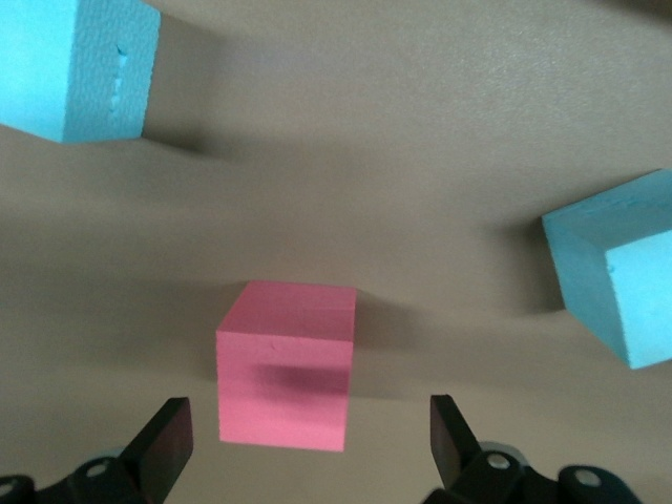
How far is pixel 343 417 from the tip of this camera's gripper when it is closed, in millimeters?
22

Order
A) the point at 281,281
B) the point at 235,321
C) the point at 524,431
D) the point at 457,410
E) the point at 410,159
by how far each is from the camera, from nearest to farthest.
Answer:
the point at 457,410 → the point at 235,321 → the point at 410,159 → the point at 281,281 → the point at 524,431

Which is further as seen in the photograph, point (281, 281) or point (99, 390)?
point (99, 390)

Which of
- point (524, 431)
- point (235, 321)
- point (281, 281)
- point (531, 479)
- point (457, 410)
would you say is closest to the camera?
point (531, 479)

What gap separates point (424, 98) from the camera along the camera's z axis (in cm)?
19.2

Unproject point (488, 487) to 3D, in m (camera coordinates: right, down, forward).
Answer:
(0.035, 0.055, 0.094)

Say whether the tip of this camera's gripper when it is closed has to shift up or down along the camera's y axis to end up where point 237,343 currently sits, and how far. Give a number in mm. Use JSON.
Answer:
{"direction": "up", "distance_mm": 22}

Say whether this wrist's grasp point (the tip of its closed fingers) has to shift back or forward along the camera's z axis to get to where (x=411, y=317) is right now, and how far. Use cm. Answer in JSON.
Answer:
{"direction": "forward", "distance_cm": 6.5}

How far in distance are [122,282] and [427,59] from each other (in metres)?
0.200

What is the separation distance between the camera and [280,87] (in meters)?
0.193

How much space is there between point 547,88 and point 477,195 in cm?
5.8

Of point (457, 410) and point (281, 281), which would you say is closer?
point (457, 410)

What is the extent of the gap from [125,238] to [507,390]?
23.6 centimetres

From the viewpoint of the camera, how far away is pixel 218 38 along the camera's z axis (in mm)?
187

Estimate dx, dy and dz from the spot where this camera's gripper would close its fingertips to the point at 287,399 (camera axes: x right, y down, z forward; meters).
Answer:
(-0.012, 0.004, 0.013)

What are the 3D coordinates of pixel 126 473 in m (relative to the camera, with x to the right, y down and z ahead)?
(-0.054, 0.056, 0.103)

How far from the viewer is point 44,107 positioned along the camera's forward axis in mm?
147

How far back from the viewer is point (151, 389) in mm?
251

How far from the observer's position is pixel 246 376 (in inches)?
6.85

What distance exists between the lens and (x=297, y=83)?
0.192 m

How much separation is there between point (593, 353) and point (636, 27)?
0.545 feet

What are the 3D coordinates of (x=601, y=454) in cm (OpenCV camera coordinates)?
(16.5, 12.6, 25.3)

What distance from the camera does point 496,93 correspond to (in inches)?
7.46

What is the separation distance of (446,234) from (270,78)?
117 mm

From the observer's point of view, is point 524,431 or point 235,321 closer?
point 235,321

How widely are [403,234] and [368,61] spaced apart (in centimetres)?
8.6

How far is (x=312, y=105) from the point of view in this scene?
19.5cm
